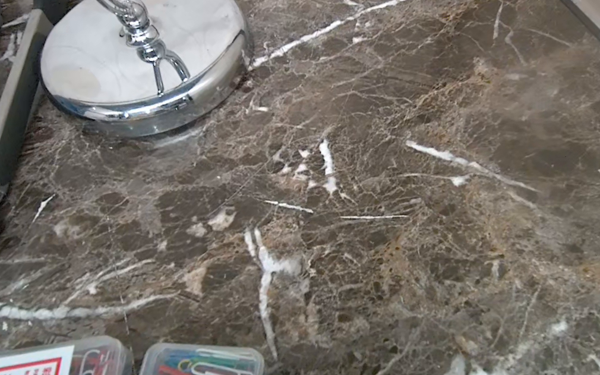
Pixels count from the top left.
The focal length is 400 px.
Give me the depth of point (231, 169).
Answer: 264 mm
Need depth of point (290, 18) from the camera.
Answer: 337 mm
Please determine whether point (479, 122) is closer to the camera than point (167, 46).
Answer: yes
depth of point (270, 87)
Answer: 298 mm
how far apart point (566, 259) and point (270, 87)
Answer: 220 mm
